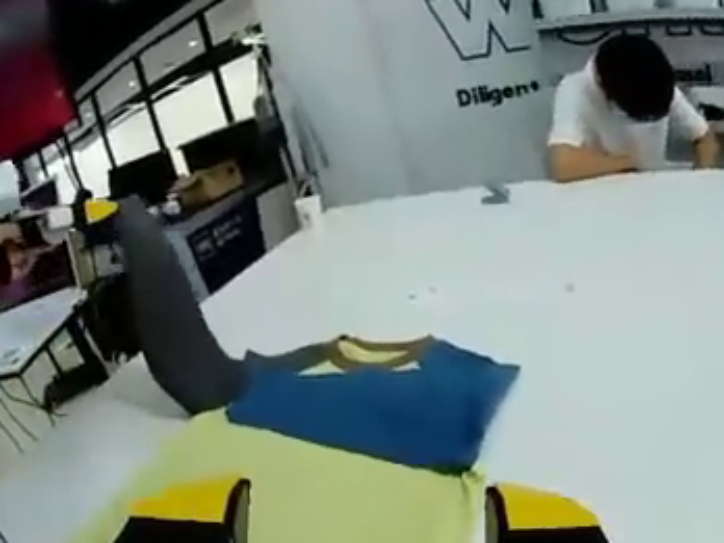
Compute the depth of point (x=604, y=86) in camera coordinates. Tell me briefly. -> By my estimate, point (x=604, y=86) is 37.2 inches from the camera.
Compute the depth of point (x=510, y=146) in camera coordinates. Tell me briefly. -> By my estimate, point (x=510, y=146) is 102.9 inches from the camera.
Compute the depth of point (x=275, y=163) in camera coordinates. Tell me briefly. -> By my estimate, point (x=275, y=163) is 111.8 inches from the camera.
